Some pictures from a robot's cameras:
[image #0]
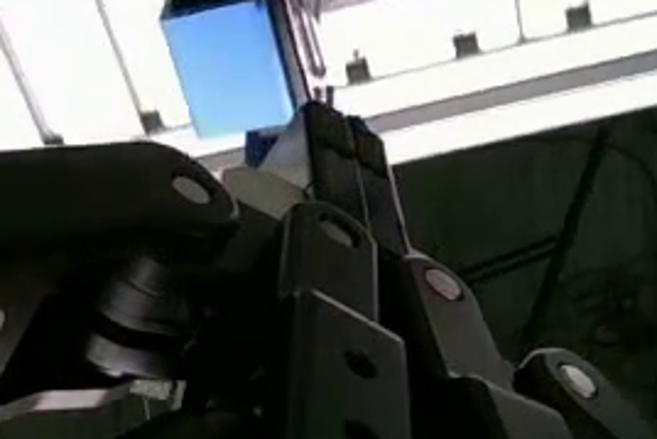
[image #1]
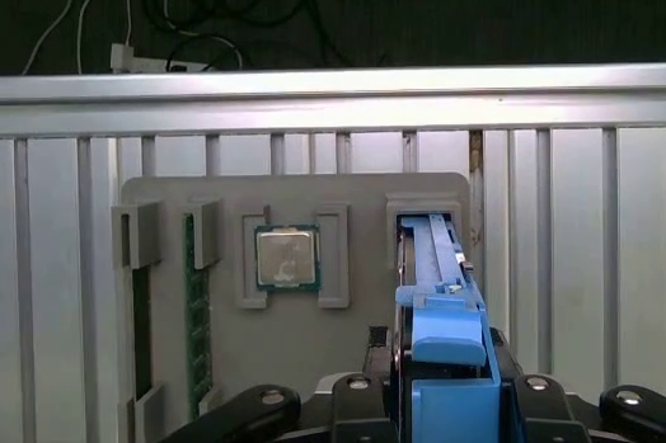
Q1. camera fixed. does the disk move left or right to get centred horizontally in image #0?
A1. right

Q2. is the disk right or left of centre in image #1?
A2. right

